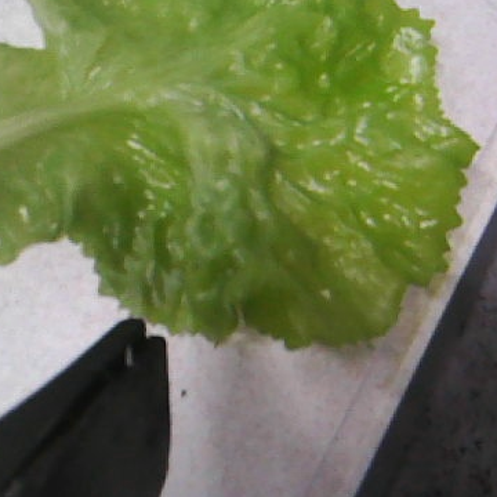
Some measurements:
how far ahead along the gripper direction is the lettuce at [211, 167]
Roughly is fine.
Projected onto the approach axis, the distance from the fingertips to the lettuce at [211, 167] comes to 0.05 m.
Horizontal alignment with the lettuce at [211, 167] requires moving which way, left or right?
Compared with the jaws, the lettuce at [211, 167] is off to the left.
